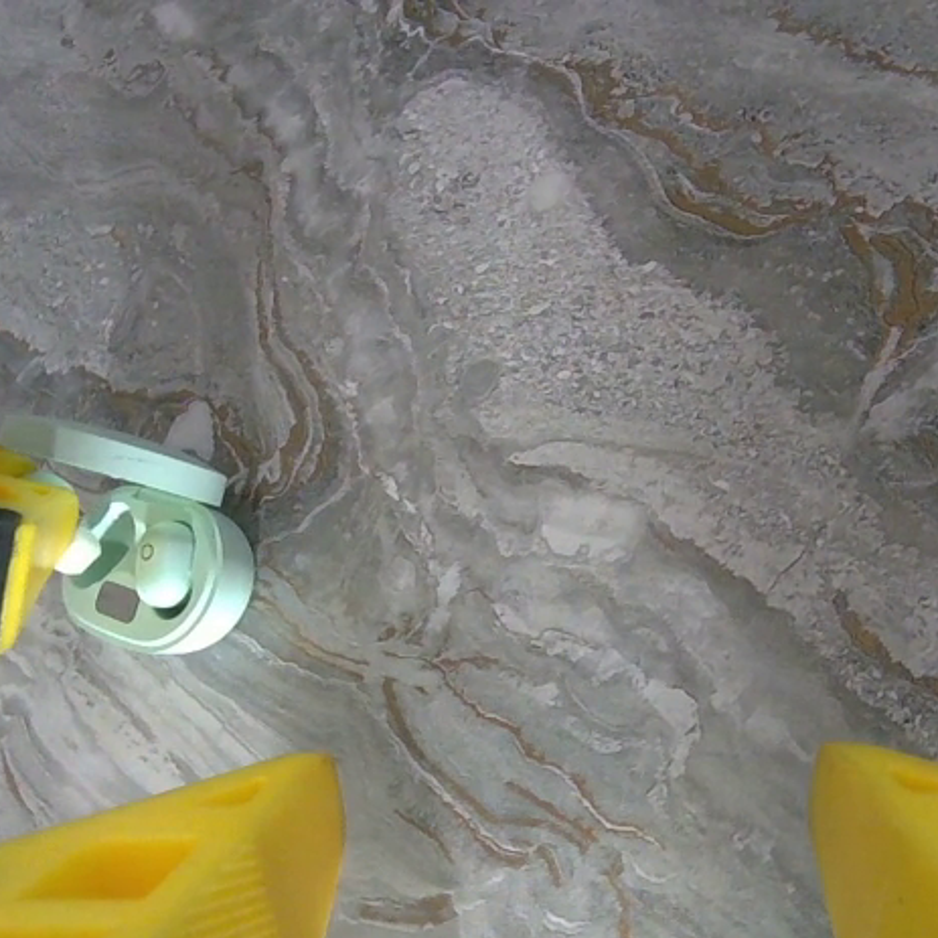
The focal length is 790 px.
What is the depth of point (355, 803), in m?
0.18
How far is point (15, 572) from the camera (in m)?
0.17
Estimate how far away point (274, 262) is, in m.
0.24
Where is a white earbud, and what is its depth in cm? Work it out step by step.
Position in the image: (167, 548)
Opposite edges: (158, 606), (168, 521)
Size in the image = sqrt((168 - 158)^2 + (606 - 521)^2) = 86 px
Real size: about 2.1 cm
Depth = focal length * real size / size in the image = 790 * 2.1 / 86 = 19.3 cm
